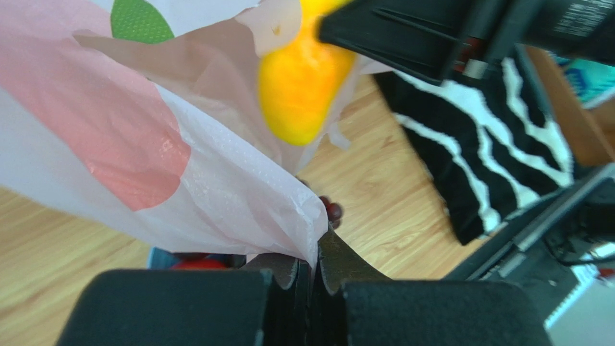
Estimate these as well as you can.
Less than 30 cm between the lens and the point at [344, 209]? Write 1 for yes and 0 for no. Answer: 0
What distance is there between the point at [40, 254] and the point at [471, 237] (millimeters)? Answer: About 492 mm
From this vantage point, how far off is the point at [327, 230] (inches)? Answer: About 4.4 in
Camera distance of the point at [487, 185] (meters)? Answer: About 0.434 m
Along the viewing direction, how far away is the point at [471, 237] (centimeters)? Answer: About 41.4 cm
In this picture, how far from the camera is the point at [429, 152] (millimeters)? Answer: About 420 mm
